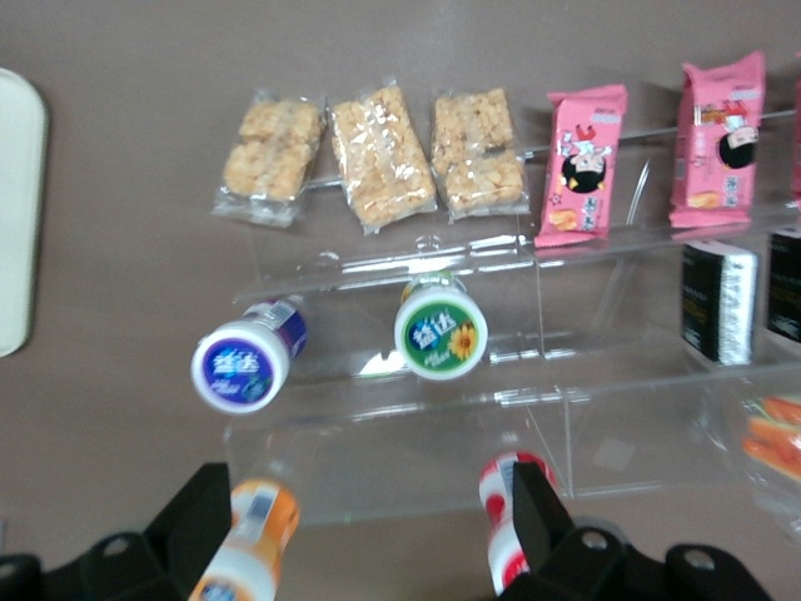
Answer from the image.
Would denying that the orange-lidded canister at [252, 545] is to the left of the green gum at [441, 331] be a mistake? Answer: yes
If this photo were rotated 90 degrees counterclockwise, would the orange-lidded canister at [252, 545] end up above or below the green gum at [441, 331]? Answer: below
